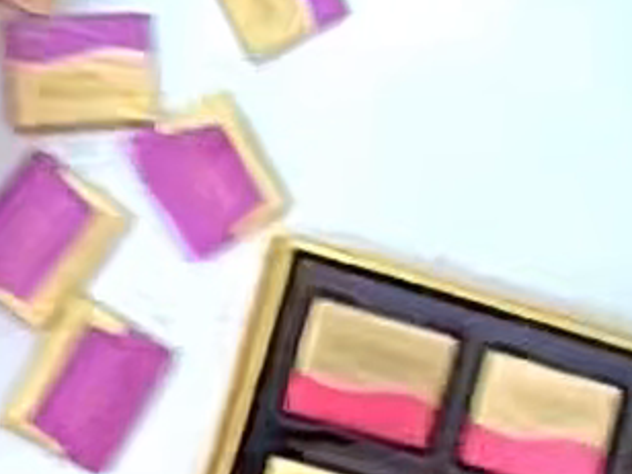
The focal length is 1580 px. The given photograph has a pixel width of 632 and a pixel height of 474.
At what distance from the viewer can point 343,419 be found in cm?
42.0

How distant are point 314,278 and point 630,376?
3.67 inches

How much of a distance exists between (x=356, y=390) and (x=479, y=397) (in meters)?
0.034

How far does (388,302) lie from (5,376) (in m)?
0.107

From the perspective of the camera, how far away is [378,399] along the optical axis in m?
0.421

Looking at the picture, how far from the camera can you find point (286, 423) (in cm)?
41.9

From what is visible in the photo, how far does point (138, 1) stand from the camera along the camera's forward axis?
1.490 feet

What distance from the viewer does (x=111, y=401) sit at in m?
0.441

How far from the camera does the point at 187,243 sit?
44.6cm

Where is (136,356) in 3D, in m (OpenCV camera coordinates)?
(-0.050, 0.033, 0.442)

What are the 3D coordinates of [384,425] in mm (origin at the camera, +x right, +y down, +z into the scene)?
(18, 50, 421)

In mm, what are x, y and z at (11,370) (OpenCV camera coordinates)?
(-83, 36, 435)

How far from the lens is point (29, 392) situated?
43.5 centimetres

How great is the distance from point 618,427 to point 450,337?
0.055 meters

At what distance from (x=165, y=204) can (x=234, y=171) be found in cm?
2.2

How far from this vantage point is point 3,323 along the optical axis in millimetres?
437

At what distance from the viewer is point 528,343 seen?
1.412ft
